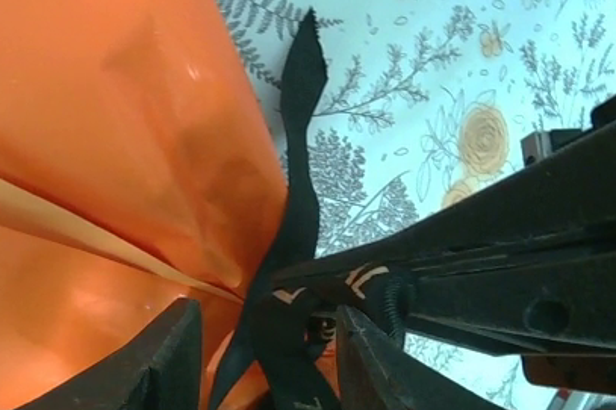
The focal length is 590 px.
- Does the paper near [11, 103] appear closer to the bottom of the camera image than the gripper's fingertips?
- No.
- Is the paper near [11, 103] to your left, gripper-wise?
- Yes.
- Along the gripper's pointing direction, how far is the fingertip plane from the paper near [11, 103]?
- 0.04 m.
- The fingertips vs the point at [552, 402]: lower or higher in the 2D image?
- Higher.
